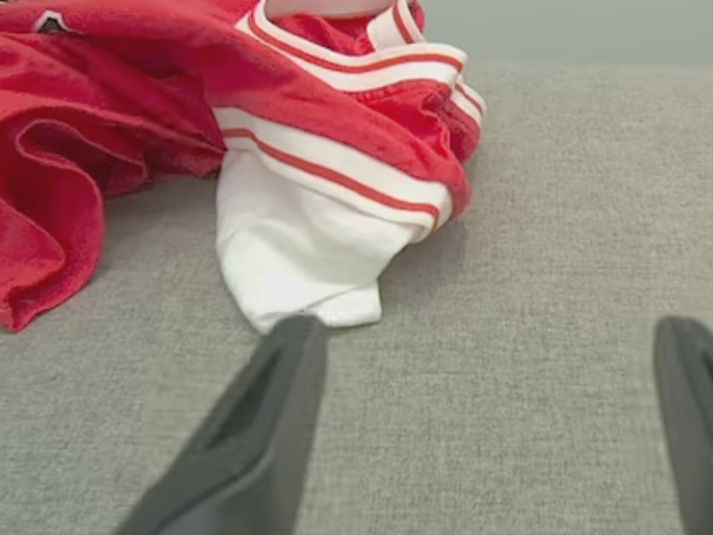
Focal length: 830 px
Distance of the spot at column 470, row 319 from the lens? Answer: 10.1 in
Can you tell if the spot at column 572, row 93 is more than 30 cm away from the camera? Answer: yes
